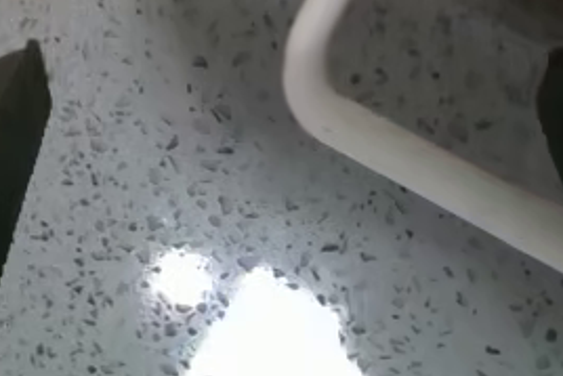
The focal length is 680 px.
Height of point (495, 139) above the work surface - 0 centimetres
